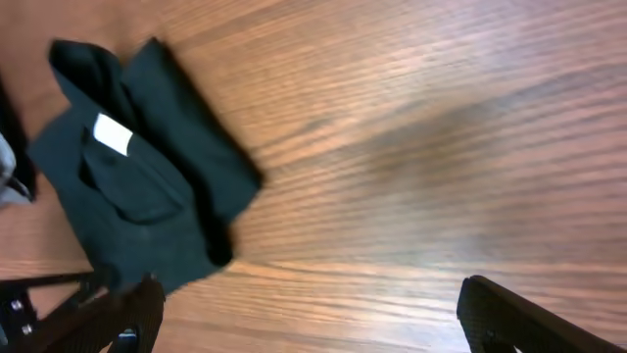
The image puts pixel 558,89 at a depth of 185 mm.
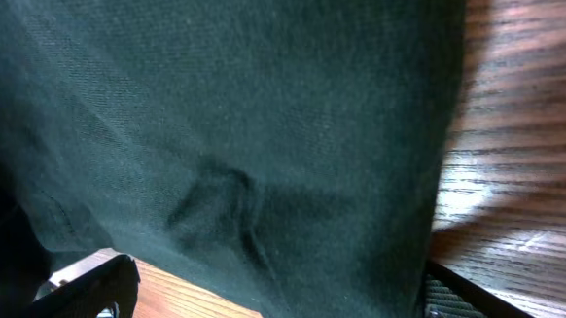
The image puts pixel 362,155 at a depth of 75 mm.
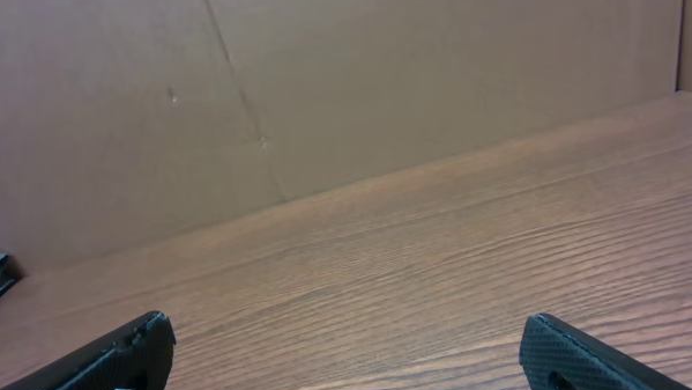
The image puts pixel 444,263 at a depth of 390 mm.
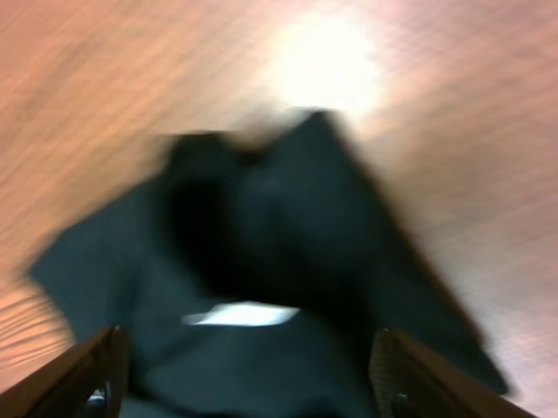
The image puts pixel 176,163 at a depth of 200 mm.
